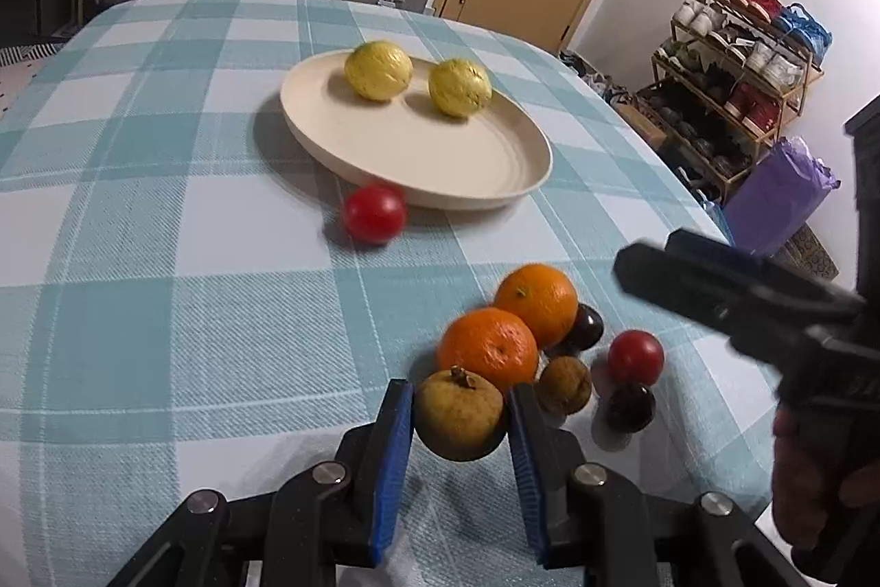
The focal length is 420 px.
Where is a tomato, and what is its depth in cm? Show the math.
Location: (374, 214)
Opposite edges: (346, 229), (403, 200)
Size in the image = sqrt((403 - 346)**2 + (229 - 200)**2) = 64 px
True size ~ 3.5 cm
Distance from the camera = focal length * true size / size in the image = 420 * 3.5 / 64 = 23.0 cm
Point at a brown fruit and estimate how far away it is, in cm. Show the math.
Location: (458, 406)
Opposite edges: (459, 367), (459, 461)
Size in the image = 461 - 367 = 94 px
True size ~ 2.9 cm
Distance from the camera = focal length * true size / size in the image = 420 * 2.9 / 94 = 13.0 cm
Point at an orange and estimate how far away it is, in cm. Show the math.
Location: (492, 344)
Opposite edges: (446, 331), (537, 363)
Size in the image = sqrt((537 - 446)**2 + (363 - 331)**2) = 96 px
True size ~ 4.4 cm
Distance from the camera = focal length * true size / size in the image = 420 * 4.4 / 96 = 19.3 cm
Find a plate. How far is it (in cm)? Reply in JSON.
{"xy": [484, 162], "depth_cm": 33.9}
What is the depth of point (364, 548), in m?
0.062
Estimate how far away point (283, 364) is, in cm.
17.7
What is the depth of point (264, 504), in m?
0.068
